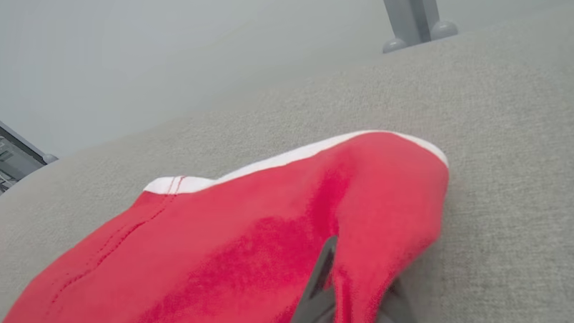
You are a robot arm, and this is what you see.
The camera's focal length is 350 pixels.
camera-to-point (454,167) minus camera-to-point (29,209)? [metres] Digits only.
-0.259
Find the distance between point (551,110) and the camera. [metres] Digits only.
0.149
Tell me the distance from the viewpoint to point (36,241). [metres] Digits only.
0.330
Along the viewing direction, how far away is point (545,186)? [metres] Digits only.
0.122
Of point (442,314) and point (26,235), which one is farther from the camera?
point (26,235)
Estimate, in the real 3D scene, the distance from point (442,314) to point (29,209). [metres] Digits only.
0.441
